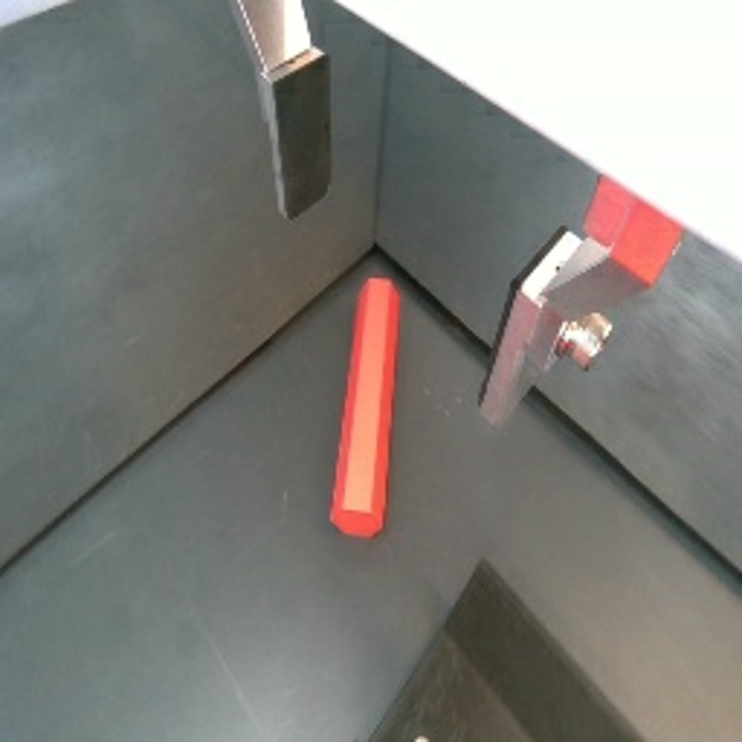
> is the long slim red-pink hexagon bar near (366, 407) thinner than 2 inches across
Yes.
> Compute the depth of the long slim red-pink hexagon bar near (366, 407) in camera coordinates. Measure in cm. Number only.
30.6
